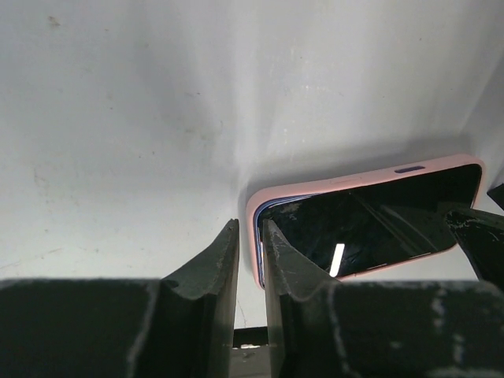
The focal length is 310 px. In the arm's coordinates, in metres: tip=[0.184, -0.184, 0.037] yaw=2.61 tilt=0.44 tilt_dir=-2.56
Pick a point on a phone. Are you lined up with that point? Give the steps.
Phone: at (361, 224)
Going straight down, the gripper lands at: (241, 200)
Error right in the image: about 0.072 m
Error up in the image: about -0.019 m
Image right, in the arm's axes = (cos(yaw), sin(yaw)) = (cos(2.61), sin(2.61)) = (-0.862, 0.507)
Image up, in the arm's axes = (-sin(yaw), cos(yaw)) = (-0.507, -0.862)
Move = error right * image right + error up * image up = 0.072 * (-0.862, 0.507) + (-0.019) * (-0.507, -0.862) = (-0.052, 0.053) m
New position = tip + move = (0.184, -0.184) + (-0.052, 0.053) = (0.132, -0.131) m
Distance to move = sqrt((-0.052)^2 + 0.053^2) = 0.074 m
Lined up (within 0.02 m)? 0.074 >= 0.02, so no
